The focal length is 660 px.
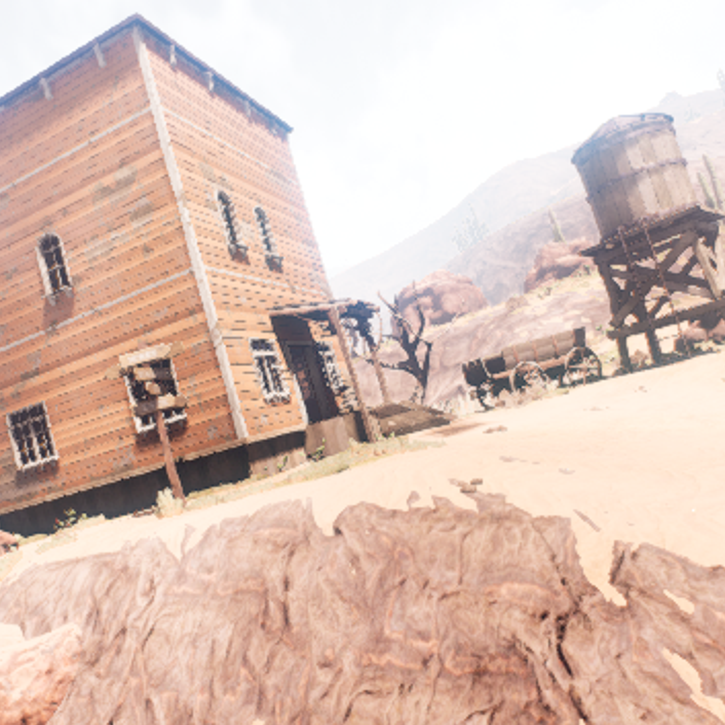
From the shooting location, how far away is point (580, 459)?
852 cm

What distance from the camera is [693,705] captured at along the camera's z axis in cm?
479

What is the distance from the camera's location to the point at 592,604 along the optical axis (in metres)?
5.66

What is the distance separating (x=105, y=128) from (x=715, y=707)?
1596 cm

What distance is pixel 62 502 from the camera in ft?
53.0

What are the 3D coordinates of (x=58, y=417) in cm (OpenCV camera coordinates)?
(-768, 139, 1603)

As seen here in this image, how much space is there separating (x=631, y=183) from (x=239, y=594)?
14843 mm

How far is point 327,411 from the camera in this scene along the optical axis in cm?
1883

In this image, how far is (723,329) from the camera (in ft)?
67.7

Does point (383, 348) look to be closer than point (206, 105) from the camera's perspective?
No

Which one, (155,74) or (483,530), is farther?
(155,74)

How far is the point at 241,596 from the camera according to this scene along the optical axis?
293 inches

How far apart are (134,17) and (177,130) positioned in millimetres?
2641

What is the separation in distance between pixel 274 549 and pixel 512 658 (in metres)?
3.14

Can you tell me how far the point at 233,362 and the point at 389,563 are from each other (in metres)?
8.85

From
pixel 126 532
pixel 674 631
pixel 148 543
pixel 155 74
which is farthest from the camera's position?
pixel 155 74

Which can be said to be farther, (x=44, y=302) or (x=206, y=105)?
(x=206, y=105)

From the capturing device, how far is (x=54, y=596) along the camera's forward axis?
9.14 m

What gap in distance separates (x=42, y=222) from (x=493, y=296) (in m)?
57.2

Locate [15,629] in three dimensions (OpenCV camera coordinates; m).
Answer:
(-4.88, 3.74, 8.92)

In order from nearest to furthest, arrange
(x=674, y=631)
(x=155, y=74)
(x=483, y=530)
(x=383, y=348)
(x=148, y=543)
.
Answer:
(x=674, y=631)
(x=483, y=530)
(x=148, y=543)
(x=155, y=74)
(x=383, y=348)

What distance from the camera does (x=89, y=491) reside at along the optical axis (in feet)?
52.0

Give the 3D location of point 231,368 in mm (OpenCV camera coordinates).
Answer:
(-3007, 132, 14623)
